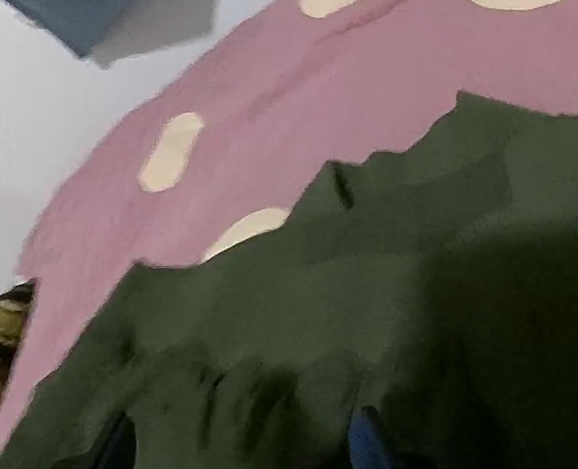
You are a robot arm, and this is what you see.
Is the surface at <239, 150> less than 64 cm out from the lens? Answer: Yes
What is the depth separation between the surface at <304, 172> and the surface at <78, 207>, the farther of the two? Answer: Approx. 37.1 cm
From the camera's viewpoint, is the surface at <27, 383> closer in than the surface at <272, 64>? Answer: No
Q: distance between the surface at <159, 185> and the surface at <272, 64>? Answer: Approx. 17.0 cm
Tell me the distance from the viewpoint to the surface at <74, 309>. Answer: Approx. 48.3 cm
